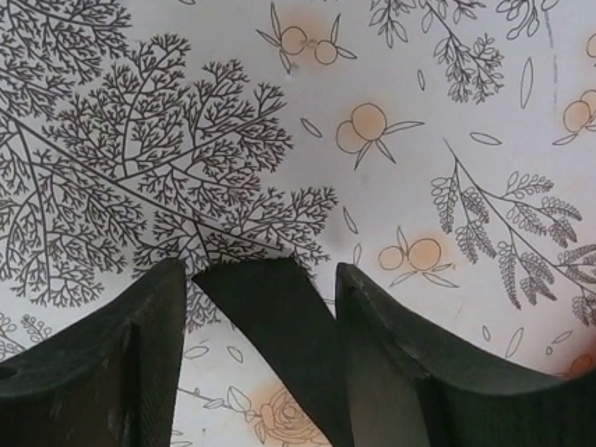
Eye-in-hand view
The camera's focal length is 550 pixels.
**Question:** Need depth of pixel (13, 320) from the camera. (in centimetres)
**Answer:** The depth is 14.3 centimetres.

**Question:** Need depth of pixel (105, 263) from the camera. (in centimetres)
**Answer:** The depth is 14.4 centimetres.

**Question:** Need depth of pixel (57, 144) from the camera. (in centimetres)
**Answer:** The depth is 12.8 centimetres.

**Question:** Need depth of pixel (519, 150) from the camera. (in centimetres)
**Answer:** The depth is 16.6 centimetres.

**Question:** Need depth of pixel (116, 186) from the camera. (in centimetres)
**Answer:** The depth is 13.6 centimetres.

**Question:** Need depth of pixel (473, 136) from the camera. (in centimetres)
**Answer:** The depth is 16.0 centimetres.

